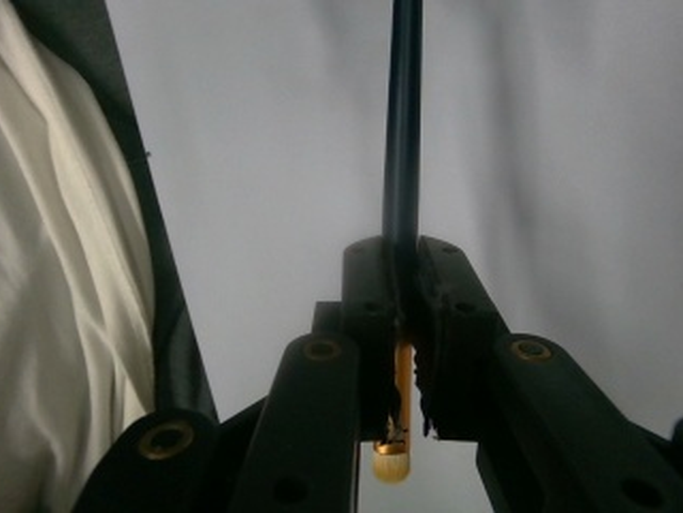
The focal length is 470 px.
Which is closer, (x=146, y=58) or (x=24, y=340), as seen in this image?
(x=146, y=58)

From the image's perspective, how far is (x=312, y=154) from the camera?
0.188 meters

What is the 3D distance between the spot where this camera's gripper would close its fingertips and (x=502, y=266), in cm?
7.5

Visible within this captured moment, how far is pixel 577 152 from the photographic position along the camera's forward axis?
0.520 ft

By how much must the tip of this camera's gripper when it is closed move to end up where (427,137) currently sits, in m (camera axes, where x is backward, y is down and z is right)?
(-0.061, -0.051, 0.021)

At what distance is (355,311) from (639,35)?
14.5 centimetres

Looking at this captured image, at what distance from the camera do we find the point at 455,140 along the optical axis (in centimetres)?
17.0

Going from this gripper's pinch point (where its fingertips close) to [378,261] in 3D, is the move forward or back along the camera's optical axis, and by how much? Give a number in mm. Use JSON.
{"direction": "back", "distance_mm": 22}

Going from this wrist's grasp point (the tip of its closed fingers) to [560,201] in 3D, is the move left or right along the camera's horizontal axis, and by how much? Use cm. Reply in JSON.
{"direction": "right", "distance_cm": 6.6}

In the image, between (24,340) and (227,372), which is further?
(24,340)

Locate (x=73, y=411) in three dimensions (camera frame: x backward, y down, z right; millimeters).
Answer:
(-262, 87, -150)

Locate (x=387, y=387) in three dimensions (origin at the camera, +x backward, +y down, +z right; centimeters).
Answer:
(-7.8, 2.2, 0.8)

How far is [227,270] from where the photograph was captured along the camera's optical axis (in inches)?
8.06

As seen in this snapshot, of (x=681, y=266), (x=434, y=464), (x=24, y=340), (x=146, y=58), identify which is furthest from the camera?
(x=24, y=340)

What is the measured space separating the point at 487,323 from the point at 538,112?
116 millimetres

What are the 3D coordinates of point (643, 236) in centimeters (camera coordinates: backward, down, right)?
(-15.5, -0.7, 10.3)

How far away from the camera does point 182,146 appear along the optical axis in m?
0.205

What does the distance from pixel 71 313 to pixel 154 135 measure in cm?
11.0

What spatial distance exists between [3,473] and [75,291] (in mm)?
104

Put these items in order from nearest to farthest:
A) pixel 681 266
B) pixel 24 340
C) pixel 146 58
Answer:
pixel 681 266
pixel 146 58
pixel 24 340

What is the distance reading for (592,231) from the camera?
0.524 feet

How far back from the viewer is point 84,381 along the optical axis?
0.858 feet

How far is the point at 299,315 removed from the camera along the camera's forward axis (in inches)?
7.74

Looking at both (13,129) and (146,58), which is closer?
(146,58)

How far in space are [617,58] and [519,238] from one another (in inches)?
2.66

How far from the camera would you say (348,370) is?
66mm

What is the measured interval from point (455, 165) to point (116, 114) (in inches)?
7.71
